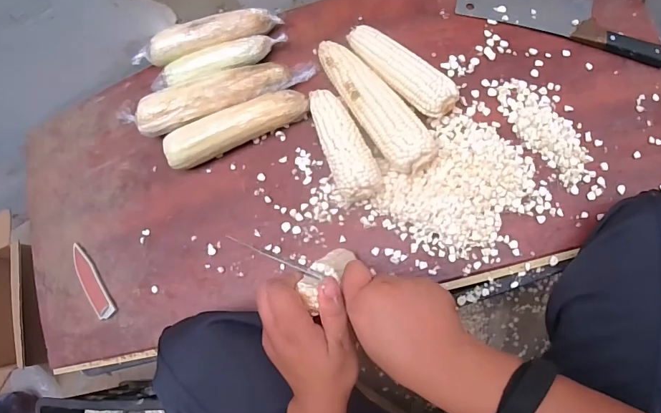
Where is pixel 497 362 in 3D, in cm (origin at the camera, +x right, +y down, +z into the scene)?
(11.9, 10.9, 28.2)

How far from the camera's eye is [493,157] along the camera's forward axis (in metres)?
0.46

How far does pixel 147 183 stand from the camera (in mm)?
546

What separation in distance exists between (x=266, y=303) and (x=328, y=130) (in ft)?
0.69

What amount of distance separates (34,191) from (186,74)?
326 mm

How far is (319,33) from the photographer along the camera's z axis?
538 millimetres

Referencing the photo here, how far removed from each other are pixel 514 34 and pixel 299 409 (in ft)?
1.61

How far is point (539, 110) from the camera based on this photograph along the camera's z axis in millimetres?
464

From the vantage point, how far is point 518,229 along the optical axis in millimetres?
450

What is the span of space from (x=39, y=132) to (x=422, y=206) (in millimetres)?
624

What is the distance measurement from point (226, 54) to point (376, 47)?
0.603 ft

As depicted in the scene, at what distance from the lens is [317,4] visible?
21.84 inches

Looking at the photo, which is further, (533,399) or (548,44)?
(548,44)

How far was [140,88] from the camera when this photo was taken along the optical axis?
586mm

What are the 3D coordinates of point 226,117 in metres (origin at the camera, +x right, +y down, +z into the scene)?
(-0.119, -0.104, 0.488)

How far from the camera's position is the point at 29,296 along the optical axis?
2.278 feet

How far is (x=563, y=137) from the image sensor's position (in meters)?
0.45

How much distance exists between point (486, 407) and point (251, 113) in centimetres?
38.2

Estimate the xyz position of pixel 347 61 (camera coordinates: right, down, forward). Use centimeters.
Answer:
(1.7, -16.5, 47.8)
